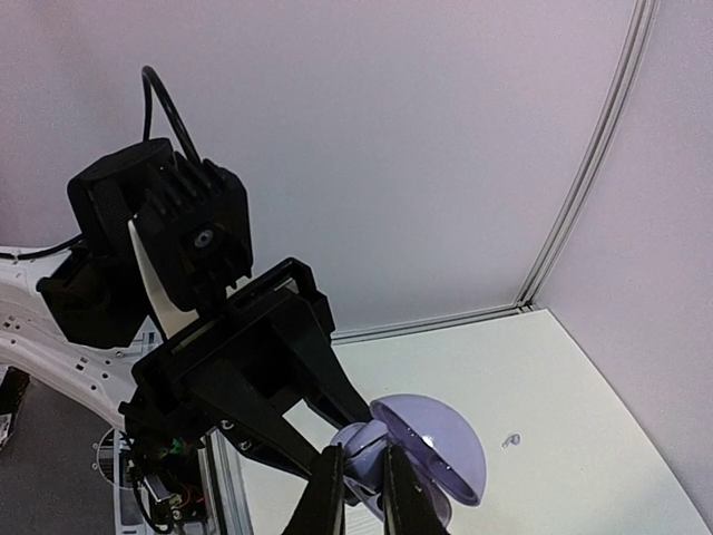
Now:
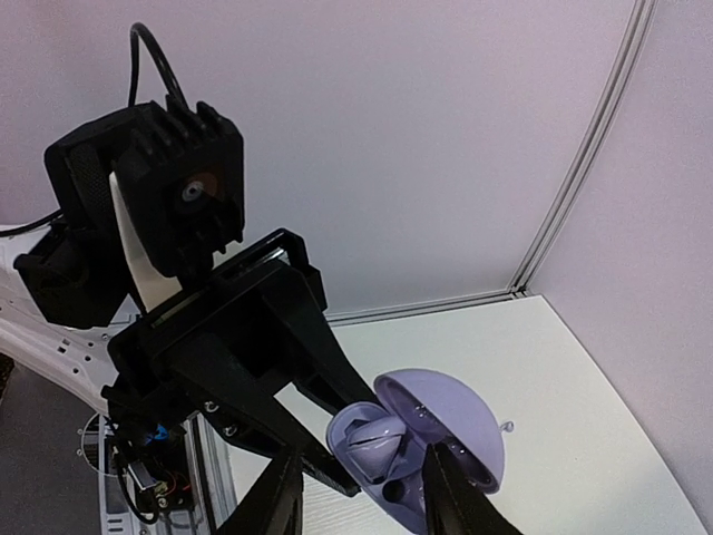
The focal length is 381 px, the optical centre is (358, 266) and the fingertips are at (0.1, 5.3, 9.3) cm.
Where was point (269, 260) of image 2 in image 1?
[278, 288]
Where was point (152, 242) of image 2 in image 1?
[169, 282]
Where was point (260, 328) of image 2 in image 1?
[272, 350]
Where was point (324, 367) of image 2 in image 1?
[328, 389]
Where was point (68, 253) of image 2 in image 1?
[90, 278]
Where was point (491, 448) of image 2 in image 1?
[473, 465]
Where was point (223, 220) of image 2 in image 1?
[232, 261]
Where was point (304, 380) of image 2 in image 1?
[313, 398]
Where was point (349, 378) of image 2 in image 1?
[351, 399]
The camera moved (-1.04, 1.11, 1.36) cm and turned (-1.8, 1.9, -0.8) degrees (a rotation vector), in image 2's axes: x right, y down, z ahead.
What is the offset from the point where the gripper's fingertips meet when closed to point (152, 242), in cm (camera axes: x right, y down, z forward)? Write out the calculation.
Same point in image 1: (169, 282)
Lens distortion: too large to triangulate
Depth: about 10.1 cm
Right of the camera: about -6.1 cm
Down from the camera: about -0.7 cm
From the fingertips = (right, down, depth) - fingertips = (-6.1, -0.7, 10.1) - (0.1, 5.3, 9.3) = (-6.2, -6.0, 0.8) cm
Between the fingers? no
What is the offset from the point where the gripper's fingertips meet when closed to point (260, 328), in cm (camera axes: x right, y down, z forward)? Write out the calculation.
Same point in image 1: (272, 350)
Lens distortion: too large to triangulate
Depth: about 15.7 cm
Right of the camera: about -4.2 cm
Down from the camera: about 2.6 cm
From the fingertips = (right, down, depth) - fingertips = (-4.2, 2.6, 15.7) - (0.1, 5.3, 9.3) = (-4.3, -2.7, 6.4) cm
Between the fingers? no
